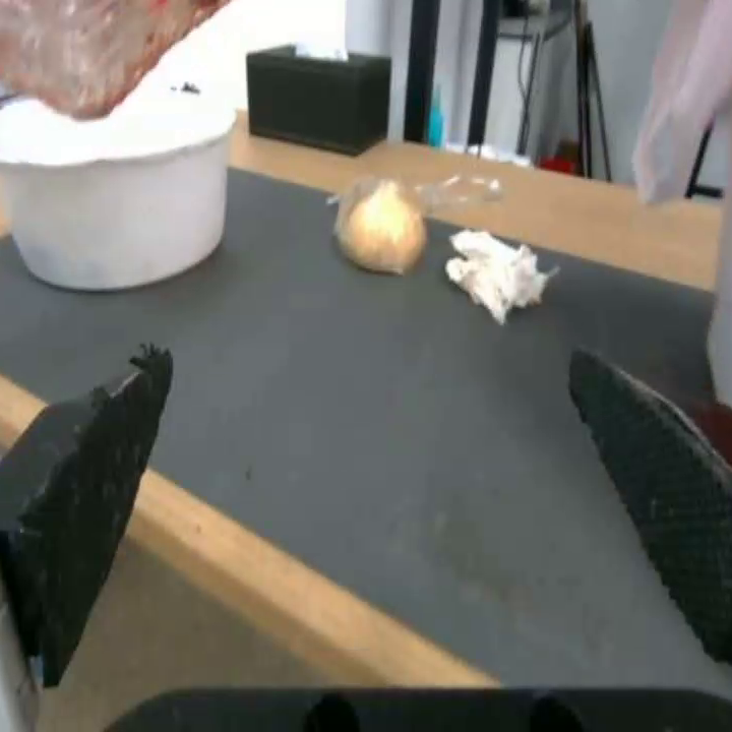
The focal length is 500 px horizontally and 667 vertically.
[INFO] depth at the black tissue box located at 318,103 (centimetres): 73.9
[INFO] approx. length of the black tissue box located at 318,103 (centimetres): 22.2
